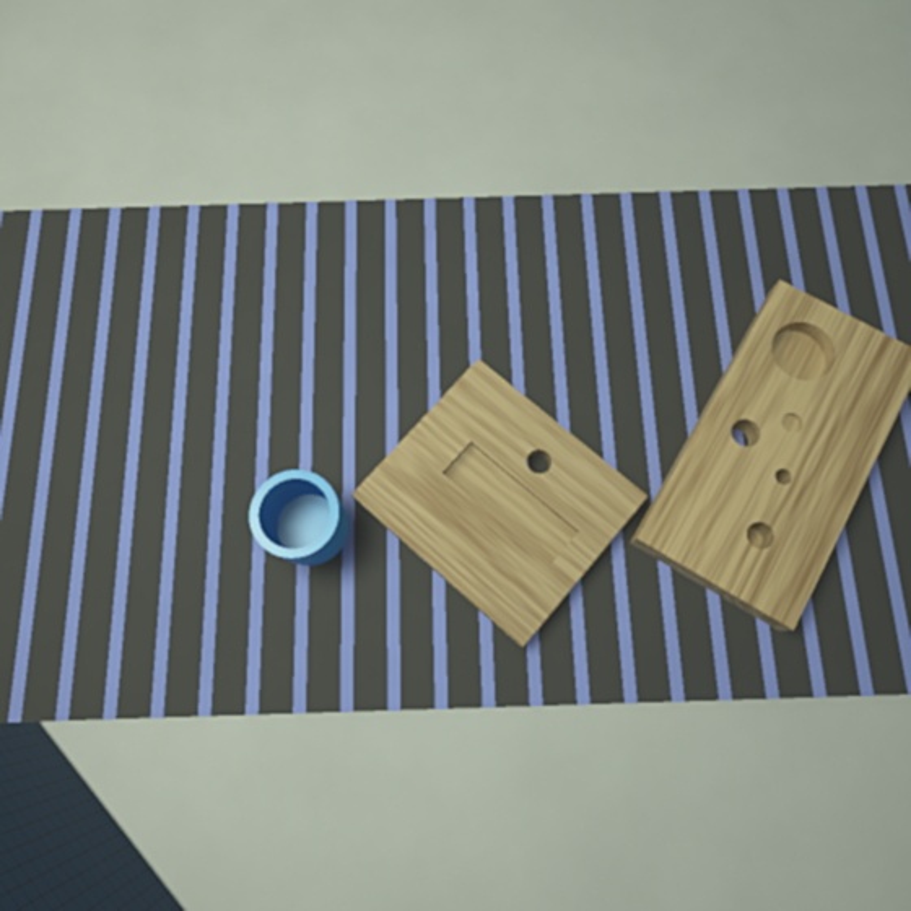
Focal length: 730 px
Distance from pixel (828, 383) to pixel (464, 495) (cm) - 23 cm
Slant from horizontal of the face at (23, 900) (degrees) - 90°
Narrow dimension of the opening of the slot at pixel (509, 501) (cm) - 3 cm
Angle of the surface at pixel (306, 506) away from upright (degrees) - 90°
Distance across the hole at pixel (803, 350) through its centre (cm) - 4 cm
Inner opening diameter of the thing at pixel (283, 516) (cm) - 4 cm
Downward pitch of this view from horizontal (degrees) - 75°
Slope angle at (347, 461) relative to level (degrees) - 0°
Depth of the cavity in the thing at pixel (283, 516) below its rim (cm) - 4 cm
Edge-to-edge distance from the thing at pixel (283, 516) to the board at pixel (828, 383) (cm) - 17 cm
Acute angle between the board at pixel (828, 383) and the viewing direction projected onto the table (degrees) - 33°
